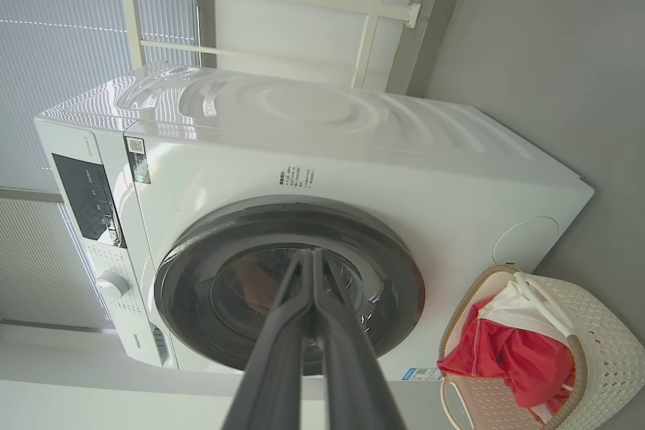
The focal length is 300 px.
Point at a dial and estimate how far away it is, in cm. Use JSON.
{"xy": [110, 284], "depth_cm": 51.5}
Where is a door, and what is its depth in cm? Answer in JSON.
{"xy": [289, 222], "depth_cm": 39.5}
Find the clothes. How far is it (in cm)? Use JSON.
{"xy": [509, 354], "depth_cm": 43.7}
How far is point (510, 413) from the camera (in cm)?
50.8
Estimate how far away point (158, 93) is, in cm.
52.9
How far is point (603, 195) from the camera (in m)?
0.440
